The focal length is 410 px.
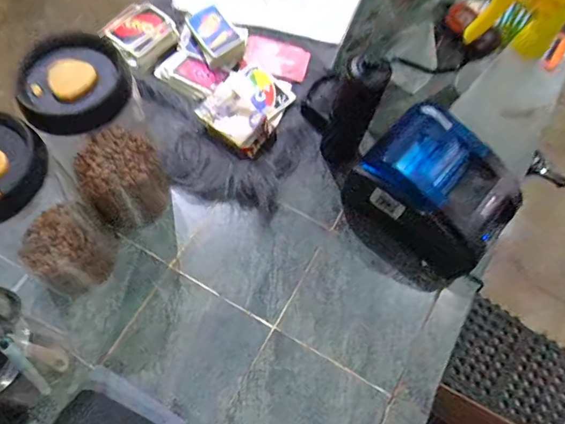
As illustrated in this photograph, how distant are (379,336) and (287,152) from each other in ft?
0.86

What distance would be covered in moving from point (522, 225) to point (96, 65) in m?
1.54

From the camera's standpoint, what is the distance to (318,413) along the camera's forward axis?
17.64 inches

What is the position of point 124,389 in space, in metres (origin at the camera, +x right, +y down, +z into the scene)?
(-0.166, 0.186, 0.405)

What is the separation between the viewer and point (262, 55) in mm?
642

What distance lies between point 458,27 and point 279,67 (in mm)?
282

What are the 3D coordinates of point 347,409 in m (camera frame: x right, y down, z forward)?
(0.070, 0.218, 0.453)

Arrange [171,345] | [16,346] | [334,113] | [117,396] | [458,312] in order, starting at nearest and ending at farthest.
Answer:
[16,346] < [117,396] < [171,345] < [458,312] < [334,113]

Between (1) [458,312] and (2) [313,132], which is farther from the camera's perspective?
(2) [313,132]

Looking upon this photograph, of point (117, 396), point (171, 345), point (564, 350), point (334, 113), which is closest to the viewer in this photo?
point (117, 396)

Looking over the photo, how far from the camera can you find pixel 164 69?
61.0 cm

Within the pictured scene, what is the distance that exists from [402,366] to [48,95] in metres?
0.46

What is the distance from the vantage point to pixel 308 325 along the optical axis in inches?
19.36

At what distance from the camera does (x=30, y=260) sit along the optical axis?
0.42m

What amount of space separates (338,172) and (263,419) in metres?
0.33

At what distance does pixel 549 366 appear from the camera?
1391mm

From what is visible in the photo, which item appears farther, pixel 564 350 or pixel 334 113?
pixel 564 350

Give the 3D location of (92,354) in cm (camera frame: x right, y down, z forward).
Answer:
(-22.3, 16.6, 45.0)

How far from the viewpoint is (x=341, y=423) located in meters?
0.45

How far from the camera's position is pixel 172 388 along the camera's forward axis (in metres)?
0.44

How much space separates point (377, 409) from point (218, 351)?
18.6 centimetres

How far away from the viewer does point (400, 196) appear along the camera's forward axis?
1.583ft
